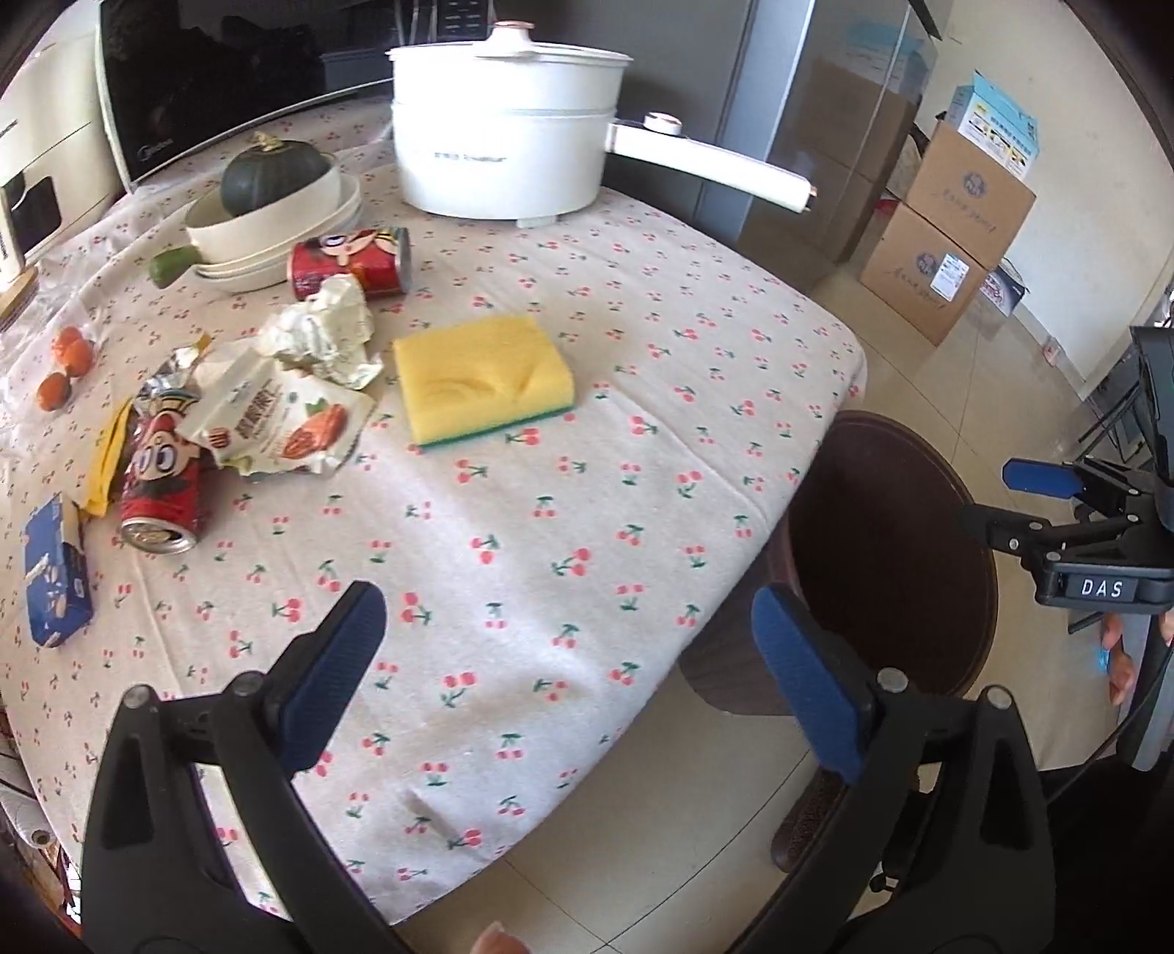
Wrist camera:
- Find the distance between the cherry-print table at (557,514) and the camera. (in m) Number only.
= 0.216
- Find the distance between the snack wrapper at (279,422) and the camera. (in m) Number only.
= 0.222
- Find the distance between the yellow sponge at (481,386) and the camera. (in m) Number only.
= 0.222
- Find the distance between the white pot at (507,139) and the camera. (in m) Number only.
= 0.302
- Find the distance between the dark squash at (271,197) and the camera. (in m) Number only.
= 0.262
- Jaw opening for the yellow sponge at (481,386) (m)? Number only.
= 0.087
